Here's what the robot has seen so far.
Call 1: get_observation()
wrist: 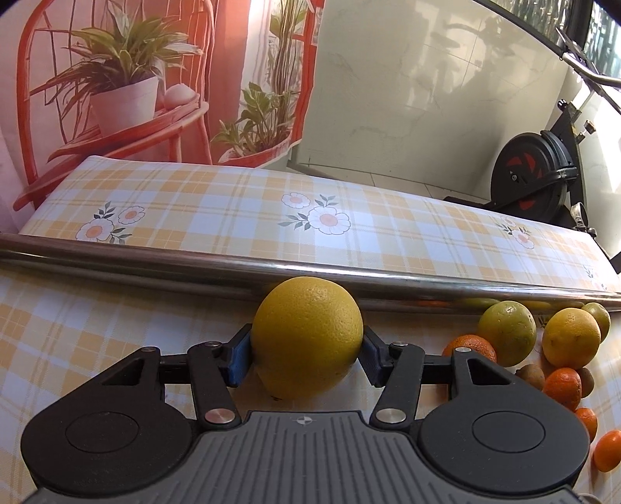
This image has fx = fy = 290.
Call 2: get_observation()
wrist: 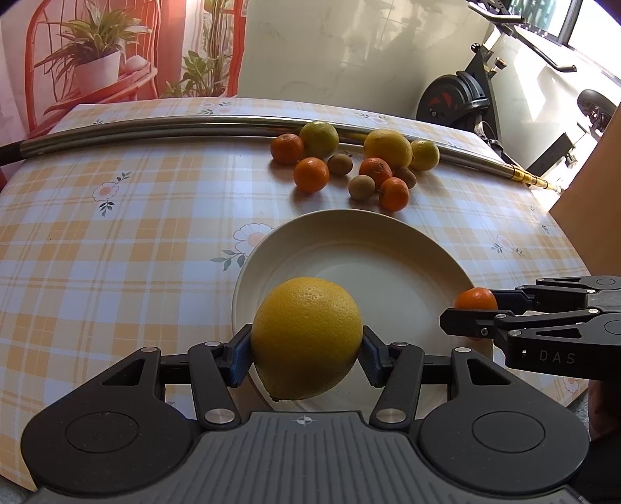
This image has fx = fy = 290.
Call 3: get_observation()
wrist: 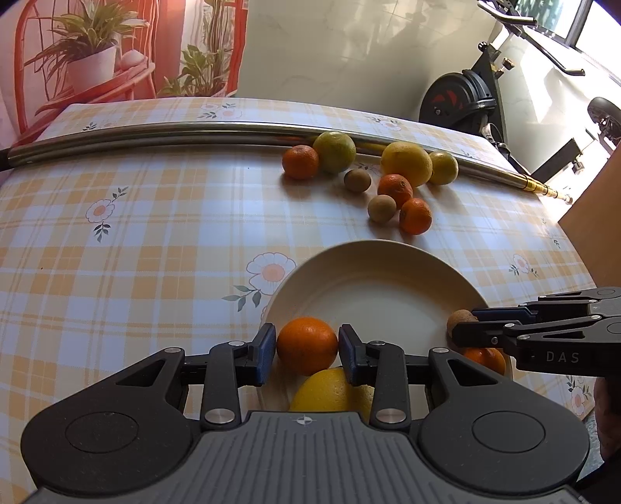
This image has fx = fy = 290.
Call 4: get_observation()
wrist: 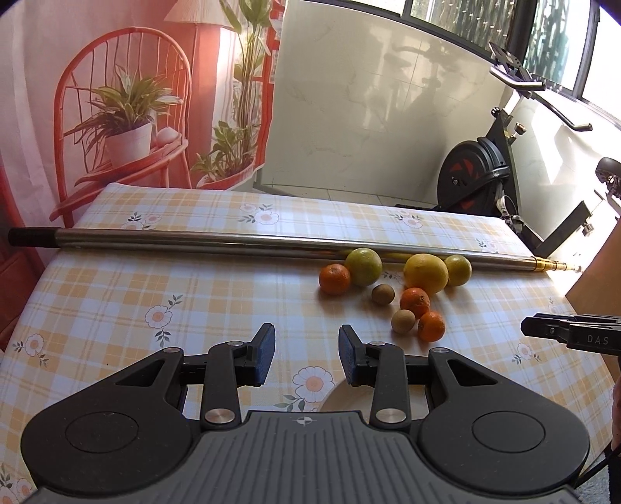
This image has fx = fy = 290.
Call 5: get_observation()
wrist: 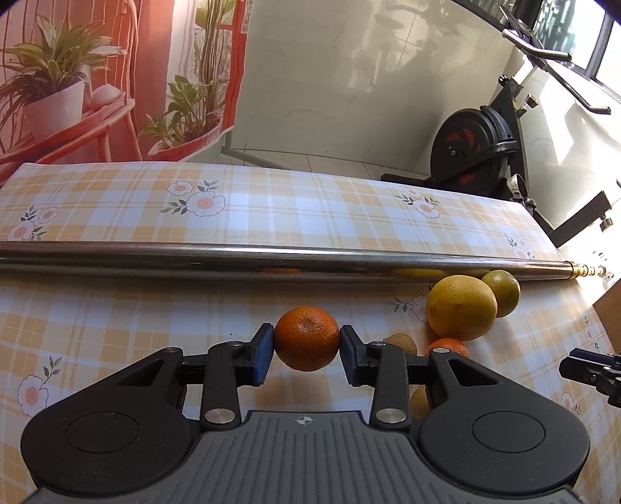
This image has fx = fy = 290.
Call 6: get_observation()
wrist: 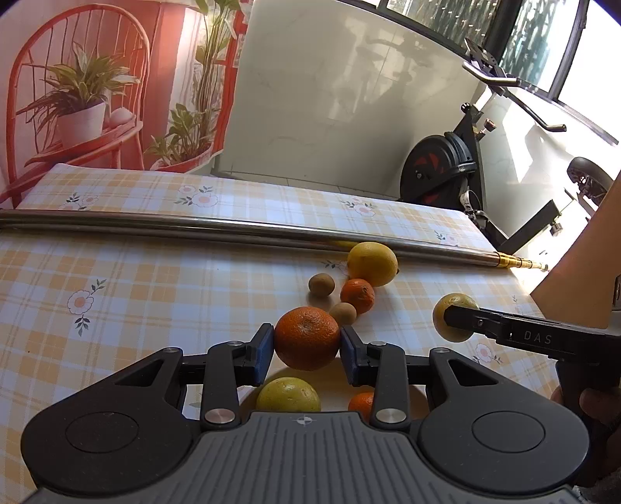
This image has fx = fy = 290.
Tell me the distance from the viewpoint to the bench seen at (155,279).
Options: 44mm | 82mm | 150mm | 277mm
277mm

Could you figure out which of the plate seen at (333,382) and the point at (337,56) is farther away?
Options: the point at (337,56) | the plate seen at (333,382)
the point at (337,56)

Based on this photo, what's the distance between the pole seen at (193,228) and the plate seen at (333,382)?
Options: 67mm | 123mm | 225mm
225mm

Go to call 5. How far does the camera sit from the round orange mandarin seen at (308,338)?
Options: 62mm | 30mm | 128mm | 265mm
128mm

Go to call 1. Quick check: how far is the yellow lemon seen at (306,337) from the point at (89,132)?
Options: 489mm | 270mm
489mm

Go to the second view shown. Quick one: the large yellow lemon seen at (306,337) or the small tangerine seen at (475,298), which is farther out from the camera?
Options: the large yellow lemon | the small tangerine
the small tangerine

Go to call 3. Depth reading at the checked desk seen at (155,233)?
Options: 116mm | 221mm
221mm

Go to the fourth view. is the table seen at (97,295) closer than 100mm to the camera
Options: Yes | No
No

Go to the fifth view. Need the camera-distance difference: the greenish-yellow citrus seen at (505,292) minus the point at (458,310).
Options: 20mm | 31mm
31mm

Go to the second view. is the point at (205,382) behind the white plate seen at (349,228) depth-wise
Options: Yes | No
No

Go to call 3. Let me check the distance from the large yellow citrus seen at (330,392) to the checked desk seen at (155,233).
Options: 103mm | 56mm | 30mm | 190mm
190mm

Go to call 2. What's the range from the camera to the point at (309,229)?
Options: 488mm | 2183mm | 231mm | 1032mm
231mm

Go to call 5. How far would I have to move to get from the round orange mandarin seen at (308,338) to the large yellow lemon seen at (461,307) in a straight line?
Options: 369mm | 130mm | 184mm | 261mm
130mm

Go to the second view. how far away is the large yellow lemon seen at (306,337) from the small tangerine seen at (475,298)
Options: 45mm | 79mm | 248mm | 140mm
140mm

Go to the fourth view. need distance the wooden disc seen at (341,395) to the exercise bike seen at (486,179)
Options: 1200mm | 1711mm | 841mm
1200mm

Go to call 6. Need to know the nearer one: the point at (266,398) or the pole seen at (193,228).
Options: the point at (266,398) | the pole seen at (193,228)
the point at (266,398)

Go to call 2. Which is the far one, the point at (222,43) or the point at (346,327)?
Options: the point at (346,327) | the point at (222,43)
the point at (222,43)

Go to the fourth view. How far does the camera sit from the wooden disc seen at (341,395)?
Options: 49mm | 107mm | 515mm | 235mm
235mm

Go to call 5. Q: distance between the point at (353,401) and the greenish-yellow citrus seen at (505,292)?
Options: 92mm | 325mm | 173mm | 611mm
173mm

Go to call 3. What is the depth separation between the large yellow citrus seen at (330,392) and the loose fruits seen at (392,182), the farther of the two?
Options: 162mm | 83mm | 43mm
162mm

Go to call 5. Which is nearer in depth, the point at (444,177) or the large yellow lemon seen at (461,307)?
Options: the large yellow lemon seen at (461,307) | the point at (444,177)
the large yellow lemon seen at (461,307)

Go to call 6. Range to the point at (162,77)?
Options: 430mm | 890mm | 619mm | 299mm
619mm

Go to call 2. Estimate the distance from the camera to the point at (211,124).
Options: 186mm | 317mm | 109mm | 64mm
317mm

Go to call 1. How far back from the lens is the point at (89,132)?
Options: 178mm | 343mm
343mm

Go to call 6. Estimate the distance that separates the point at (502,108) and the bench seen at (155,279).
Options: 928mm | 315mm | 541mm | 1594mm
1594mm

